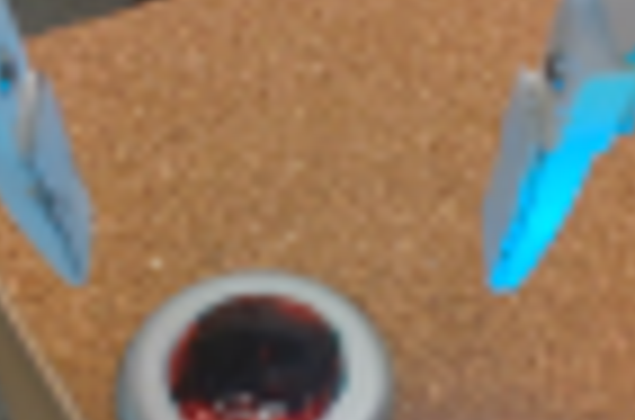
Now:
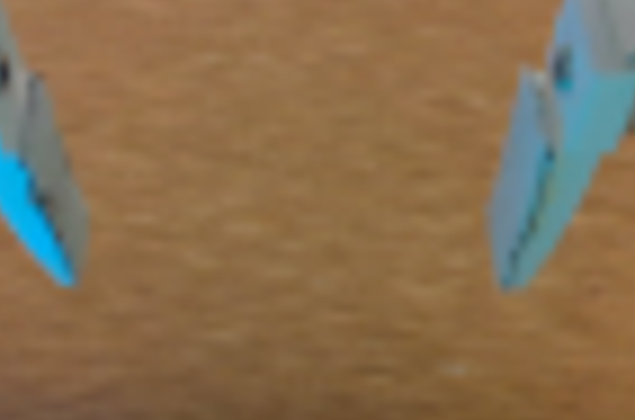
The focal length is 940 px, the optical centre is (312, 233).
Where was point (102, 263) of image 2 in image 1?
[607, 303]
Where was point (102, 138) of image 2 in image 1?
[615, 192]
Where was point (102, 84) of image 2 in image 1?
[619, 144]
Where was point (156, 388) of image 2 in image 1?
out of view
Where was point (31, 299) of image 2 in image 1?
[539, 317]
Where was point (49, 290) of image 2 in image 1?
[556, 314]
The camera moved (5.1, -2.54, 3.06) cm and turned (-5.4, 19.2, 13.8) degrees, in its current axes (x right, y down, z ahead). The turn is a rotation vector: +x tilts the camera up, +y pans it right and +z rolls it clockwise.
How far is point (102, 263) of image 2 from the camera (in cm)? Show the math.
Same point in image 1: (607, 303)
Lens distortion: small
With the camera's turn undone = (607, 303) rotated by (5.4, -19.2, -13.8) degrees = (283, 181)
Disparity in x = 283 - 102 = 181 px
Pixels from centre = 283 - 312 = -29 px
Depth = (focal length * move right - pixels from centre * move ahead) / disparity = (940 * 5.1 - (-29) * 3.06) / 181 = (4794 - (-88.74)) / 181 = 4882.74 / 181 = 27.0 cm
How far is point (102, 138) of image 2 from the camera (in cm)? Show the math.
Same point in image 1: (615, 192)
Lens distortion: small
With the camera's turn undone = (615, 192) rotated by (5.4, -19.2, -13.8) degrees = (266, 75)
Disparity in x = 266 - 102 = 164 px
Pixels from centre = 266 - 312 = -46 px
Depth = (focal length * move right - pixels from centre * move ahead) / disparity = (940 * 5.1 - (-46) * 3.06) / 164 = (4794 - (-140.76)) / 164 = 4934.76 / 164 = 30.1 cm
